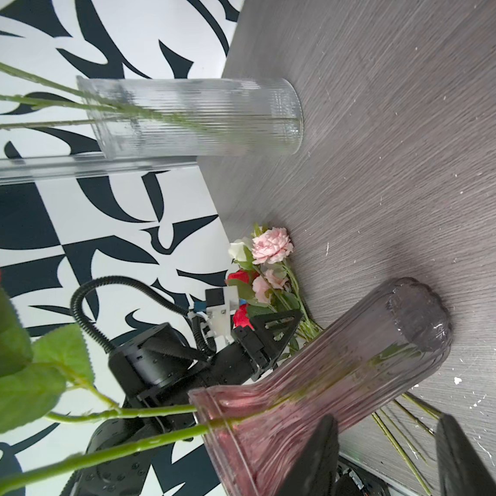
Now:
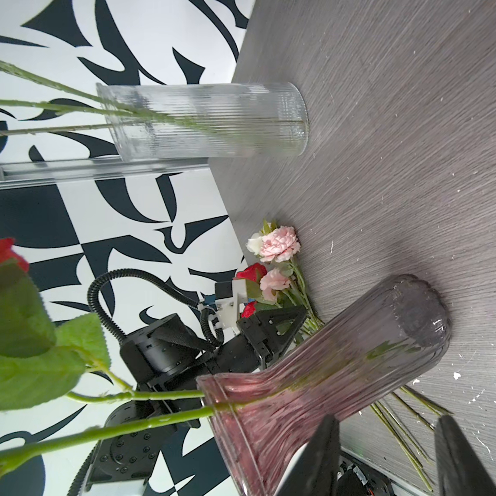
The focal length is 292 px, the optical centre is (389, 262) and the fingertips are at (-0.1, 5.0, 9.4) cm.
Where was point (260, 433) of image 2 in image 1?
[258, 451]
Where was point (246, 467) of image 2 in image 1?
[244, 488]
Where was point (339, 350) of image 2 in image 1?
[339, 358]
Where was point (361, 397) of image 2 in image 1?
[362, 407]
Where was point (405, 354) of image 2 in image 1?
[406, 361]
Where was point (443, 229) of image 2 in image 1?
[445, 232]
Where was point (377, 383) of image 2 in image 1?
[378, 392]
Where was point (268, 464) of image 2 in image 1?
[267, 483]
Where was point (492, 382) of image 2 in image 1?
[494, 387]
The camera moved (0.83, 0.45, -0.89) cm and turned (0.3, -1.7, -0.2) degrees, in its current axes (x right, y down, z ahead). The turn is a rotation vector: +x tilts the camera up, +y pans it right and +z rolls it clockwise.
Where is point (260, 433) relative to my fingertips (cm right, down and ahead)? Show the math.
Same point in image 1: (258, 451)
Lens distortion: small
Corrected for the turn = (258, 451) rotated by (-0.3, 1.7, 0.2) degrees = (267, 450)
Shift in y = 450 − 433 = 17 px
Pixels from centre = 450 − 262 = 188 px
Depth = (focal length × move down − pixels from centre × move ahead) / shift = (292 × 0.45 − 188 × (-0.89)) / 17 = (131.4 − (-167.32)) / 17 = 298.72 / 17 = 17.6 cm
Right of the camera ≈ -7.7 cm
Down from the camera ≈ 9.7 cm
From the fingertips = (right, down, depth) − fingertips = (-7.7, 9.7, 17.6) − (-0.1, 5.0, 9.4) = (-7.6, 4.7, 8.2) cm
Between the fingers? no
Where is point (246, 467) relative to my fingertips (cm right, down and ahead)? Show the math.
Same point in image 1: (244, 488)
Lens distortion: small
Corrected for the turn = (244, 488) rotated by (-0.3, 1.7, 0.2) degrees = (253, 487)
Shift in y = 487 − 467 = 20 px
Pixels from centre = 487 − 262 = 225 px
Depth = (focal length × move down − pixels from centre × move ahead) / shift = (292 × 0.45 − 225 × (-0.89)) / 20 = (131.4 − (-200.25)) / 20 = 331.65 / 20 = 16.6 cm
Right of the camera ≈ -8.1 cm
Down from the camera ≈ 10.9 cm
From the fingertips = (right, down, depth) − fingertips = (-8.1, 10.9, 16.6) − (-0.1, 5.0, 9.4) = (-8.0, 5.9, 7.2) cm
Between the fingers? no
